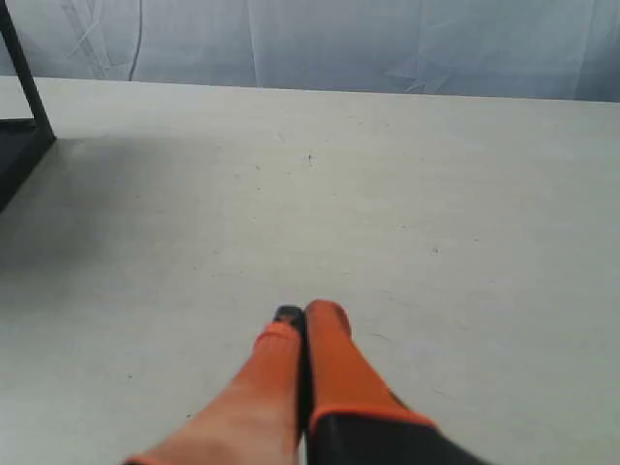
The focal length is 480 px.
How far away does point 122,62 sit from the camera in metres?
0.730

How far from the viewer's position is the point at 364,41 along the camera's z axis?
659mm

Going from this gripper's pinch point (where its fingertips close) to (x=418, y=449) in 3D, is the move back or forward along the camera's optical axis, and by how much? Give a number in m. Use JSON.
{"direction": "back", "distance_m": 0.058}

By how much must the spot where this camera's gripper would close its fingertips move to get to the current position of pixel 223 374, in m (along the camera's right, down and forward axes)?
(-0.054, 0.070, 0.184)

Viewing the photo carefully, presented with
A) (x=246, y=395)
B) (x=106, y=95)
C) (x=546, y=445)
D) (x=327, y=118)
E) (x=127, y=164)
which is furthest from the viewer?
(x=106, y=95)

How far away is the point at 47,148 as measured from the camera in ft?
1.755

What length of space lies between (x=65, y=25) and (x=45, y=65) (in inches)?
3.26

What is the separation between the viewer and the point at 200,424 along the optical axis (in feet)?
0.224

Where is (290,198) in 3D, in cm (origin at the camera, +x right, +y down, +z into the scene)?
(-1.8, -1.4, 45.0)

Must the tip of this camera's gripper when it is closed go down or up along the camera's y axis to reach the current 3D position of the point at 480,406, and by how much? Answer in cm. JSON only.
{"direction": "down", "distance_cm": 8.1}

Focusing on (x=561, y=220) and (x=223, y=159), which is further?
(x=223, y=159)

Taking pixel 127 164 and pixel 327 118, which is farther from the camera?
pixel 327 118

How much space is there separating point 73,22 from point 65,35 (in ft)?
0.086

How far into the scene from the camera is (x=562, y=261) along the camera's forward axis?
14.79 inches

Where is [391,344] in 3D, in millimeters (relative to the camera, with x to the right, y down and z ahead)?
(55, 87, 318)

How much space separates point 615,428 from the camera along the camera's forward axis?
0.885 ft

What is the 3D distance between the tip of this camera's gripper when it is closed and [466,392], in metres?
0.208

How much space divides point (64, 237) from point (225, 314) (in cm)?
17.4

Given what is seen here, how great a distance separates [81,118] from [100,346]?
1.207 ft

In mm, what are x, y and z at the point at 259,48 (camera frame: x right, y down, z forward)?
(-71, -235, 686)

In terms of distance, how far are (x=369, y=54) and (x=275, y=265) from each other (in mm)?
407

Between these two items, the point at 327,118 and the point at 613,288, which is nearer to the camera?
the point at 613,288

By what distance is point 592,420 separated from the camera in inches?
10.78

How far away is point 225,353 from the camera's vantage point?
31.7 centimetres

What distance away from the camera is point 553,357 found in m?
0.307

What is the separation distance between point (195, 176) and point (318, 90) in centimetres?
24.1

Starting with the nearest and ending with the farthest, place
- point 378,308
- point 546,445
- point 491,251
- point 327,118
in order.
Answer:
point 546,445 → point 378,308 → point 491,251 → point 327,118
